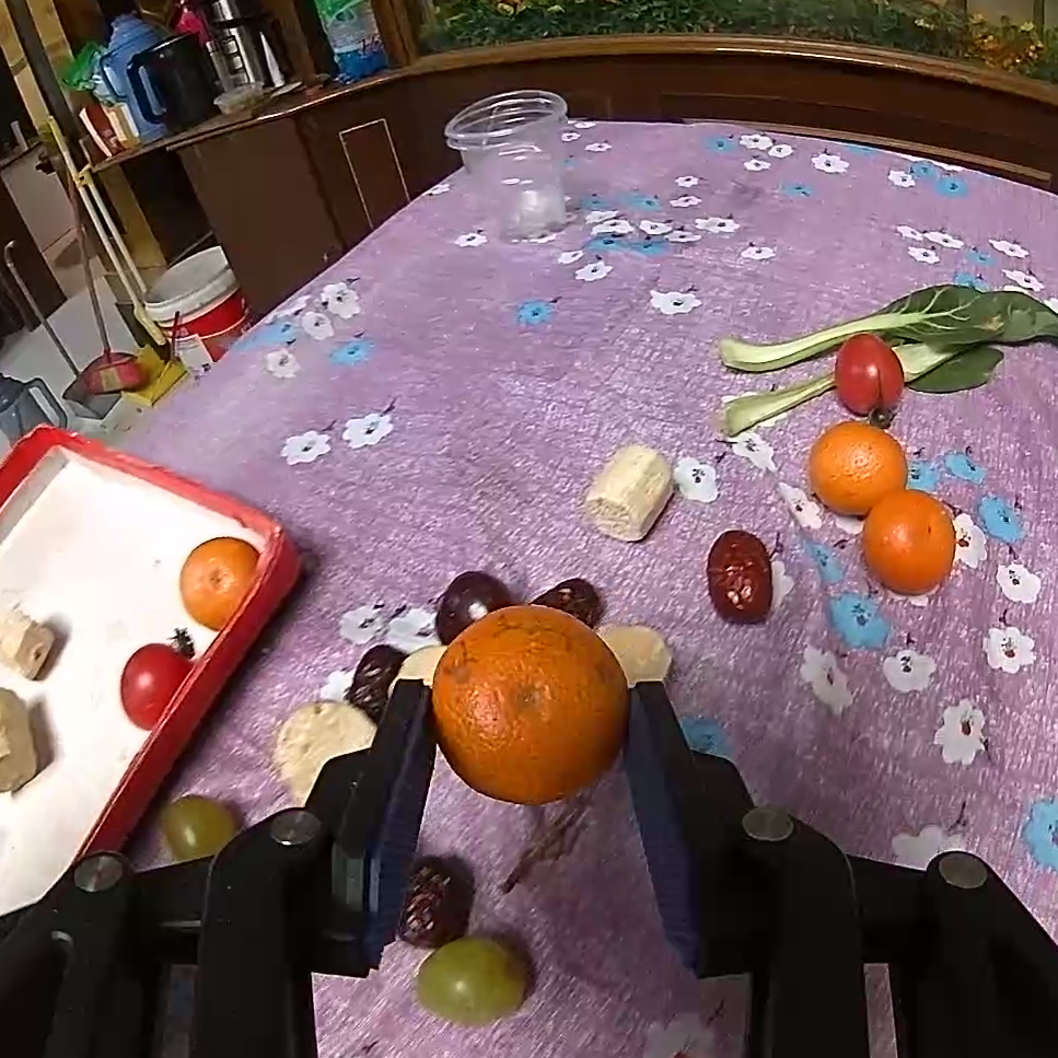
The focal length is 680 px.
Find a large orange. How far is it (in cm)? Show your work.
Pixel: (527, 689)
Opposite edges: (479, 622), (579, 789)
Size in the image = √((579 - 479)² + (789 - 622)²) = 195 px
Actual size ≈ 3.4 cm
Depth = focal length · actual size / size in the image = 680 · 3.4 / 195 = 11.9 cm
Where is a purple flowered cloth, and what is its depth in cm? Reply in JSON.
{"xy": [425, 413], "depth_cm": 30.3}
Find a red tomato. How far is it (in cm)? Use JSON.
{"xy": [868, 373], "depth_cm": 24.2}
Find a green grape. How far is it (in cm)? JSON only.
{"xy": [473, 980], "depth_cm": 13.8}
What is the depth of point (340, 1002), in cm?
15.0
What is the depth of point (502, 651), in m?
0.113
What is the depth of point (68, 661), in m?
0.238
